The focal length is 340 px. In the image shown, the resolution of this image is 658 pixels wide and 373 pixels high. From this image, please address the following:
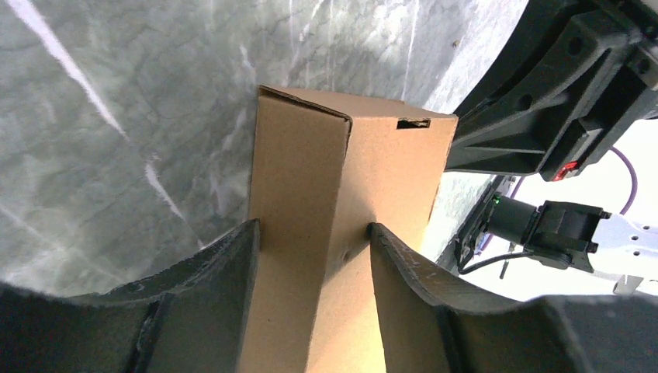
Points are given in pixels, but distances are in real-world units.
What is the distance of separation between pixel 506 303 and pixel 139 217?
0.117 m

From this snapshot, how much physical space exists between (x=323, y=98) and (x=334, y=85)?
4.0 cm

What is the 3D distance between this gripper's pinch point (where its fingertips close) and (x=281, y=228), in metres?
0.018

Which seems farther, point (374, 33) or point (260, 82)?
point (374, 33)

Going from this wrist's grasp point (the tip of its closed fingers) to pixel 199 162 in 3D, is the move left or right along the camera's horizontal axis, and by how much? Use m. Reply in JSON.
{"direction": "left", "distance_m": 0.044}

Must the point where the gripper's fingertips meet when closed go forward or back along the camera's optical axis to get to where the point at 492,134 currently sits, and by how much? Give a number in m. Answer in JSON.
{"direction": "forward", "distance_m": 0.049}

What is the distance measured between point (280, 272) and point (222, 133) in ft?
0.202

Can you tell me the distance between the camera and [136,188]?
0.116 meters

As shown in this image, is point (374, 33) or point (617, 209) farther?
point (617, 209)

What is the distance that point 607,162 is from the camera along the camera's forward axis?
0.643 meters

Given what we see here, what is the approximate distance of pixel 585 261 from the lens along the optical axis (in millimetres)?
418

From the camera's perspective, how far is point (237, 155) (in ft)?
0.469

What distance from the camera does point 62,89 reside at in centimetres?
9.2

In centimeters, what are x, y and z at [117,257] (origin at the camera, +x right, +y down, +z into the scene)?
(-7.5, 2.5, 11.8)

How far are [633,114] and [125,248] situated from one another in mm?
234

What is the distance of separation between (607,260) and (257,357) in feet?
1.451

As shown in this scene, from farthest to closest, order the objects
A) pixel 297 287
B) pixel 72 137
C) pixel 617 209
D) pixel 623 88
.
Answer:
1. pixel 617 209
2. pixel 623 88
3. pixel 297 287
4. pixel 72 137

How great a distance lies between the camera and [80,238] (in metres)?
0.107

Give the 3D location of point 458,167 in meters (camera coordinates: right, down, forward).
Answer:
(0.086, -0.014, 0.220)

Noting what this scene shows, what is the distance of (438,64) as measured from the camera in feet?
0.835

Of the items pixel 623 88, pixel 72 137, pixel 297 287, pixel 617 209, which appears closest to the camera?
pixel 72 137

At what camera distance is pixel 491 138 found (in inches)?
7.90

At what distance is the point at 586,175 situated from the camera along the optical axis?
67.9 cm

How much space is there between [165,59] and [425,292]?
0.105 m

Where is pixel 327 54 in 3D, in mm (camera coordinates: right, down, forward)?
(-1, -65, 163)

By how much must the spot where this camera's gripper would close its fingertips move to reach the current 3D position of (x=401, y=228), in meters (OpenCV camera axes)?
(0.043, 0.003, 0.021)

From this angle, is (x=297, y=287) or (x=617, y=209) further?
(x=617, y=209)
